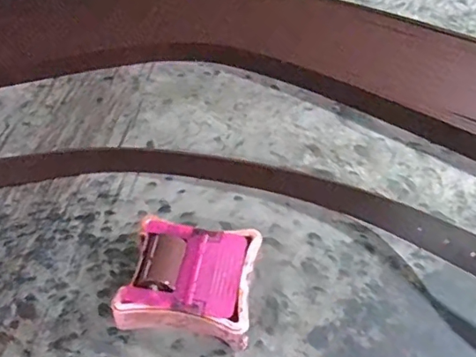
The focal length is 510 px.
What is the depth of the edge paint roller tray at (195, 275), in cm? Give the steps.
Opposite edges: (111, 300), (249, 320)
True size ≈ 12.8 cm
Apparent size = √((249 - 111)² + (320 - 300)²) = 139 px
Depth = focal length × true size / apparent size = 510 × 12.8 / 139 = 47.0 cm
